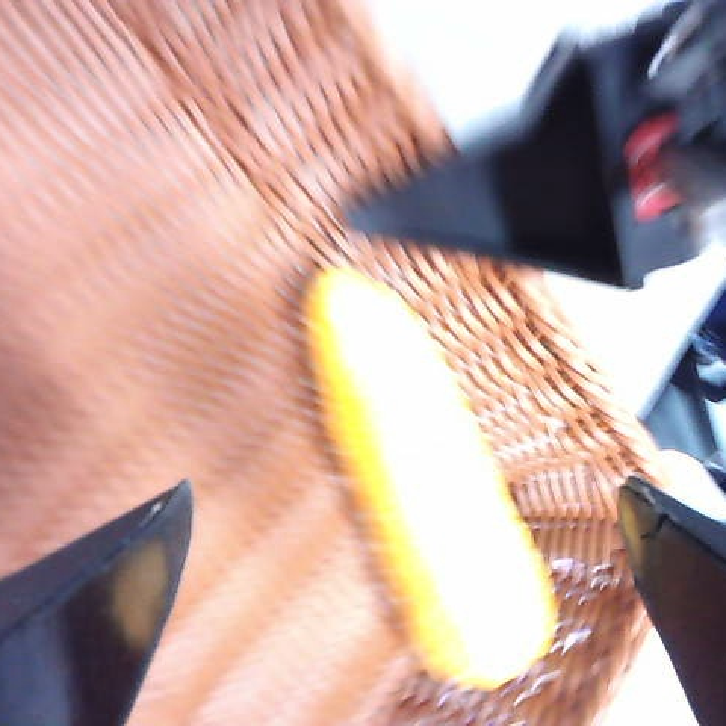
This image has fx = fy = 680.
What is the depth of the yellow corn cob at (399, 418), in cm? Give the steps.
True size: about 16.4 cm
Opposite edges: (335, 269), (510, 678)
Size in the image = sqrt((510 - 335)^2 + (678 - 269)^2) = 445 px
Distance from the camera = focal length * true size / size in the image = 680 * 16.4 / 445 = 25.1 cm
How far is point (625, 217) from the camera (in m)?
0.184
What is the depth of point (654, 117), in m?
0.175
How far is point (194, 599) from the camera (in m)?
0.234
